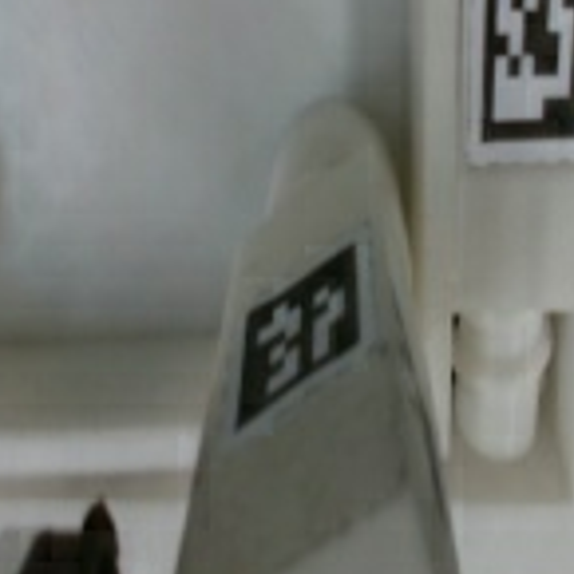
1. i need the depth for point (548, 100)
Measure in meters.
0.119m
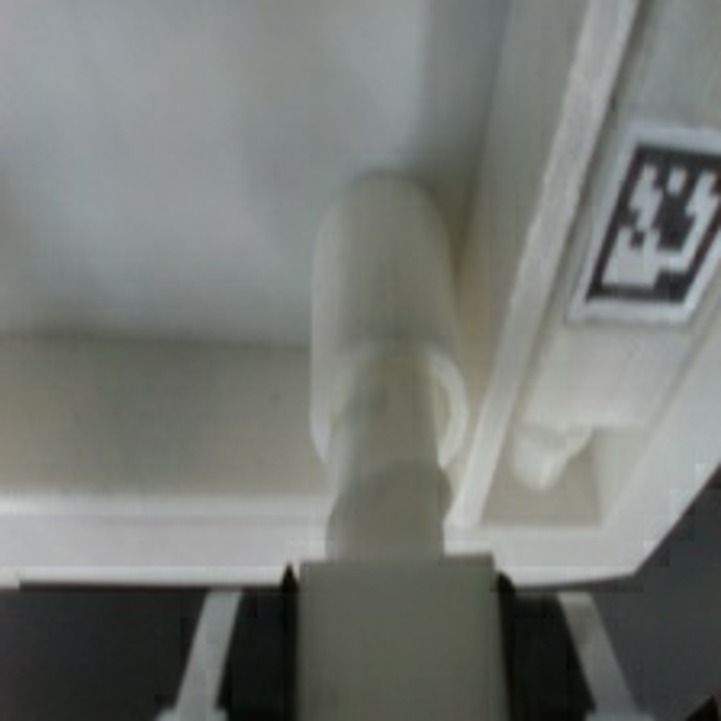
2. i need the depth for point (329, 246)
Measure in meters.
0.104m
